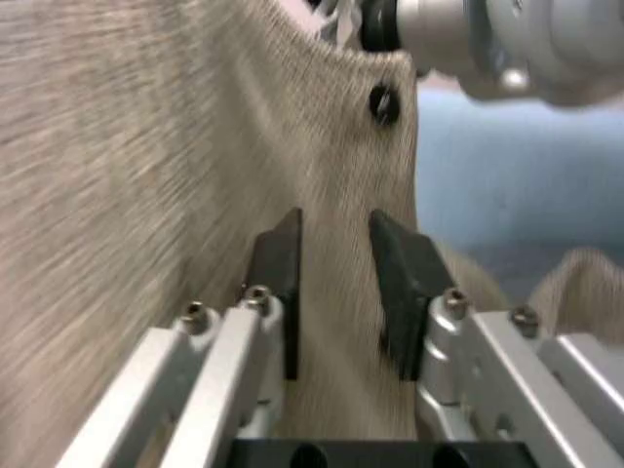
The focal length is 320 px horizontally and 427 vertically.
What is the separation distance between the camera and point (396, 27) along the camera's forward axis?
0.25 m

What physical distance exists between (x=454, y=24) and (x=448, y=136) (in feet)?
1.69

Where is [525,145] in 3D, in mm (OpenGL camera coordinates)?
(365, 112, -527)

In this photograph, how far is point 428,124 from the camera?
2.373 ft

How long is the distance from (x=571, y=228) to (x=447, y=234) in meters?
0.27

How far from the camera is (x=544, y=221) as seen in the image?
52.8cm

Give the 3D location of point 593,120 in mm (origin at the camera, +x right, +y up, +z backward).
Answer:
(406, 122, -445)

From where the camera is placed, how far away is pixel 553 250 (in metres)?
0.53

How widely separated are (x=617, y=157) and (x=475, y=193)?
0.802ft

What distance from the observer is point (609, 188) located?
44.1 cm

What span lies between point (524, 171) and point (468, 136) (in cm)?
12.5

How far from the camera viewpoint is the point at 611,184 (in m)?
0.44

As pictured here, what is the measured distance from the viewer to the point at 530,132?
20.21 inches

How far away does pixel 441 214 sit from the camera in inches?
30.11

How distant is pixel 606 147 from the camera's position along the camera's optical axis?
43.3 cm

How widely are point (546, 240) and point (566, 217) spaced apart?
0.05 metres

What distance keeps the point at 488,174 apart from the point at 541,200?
0.348 ft

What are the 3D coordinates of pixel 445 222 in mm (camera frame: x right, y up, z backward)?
(330, 22, -761)
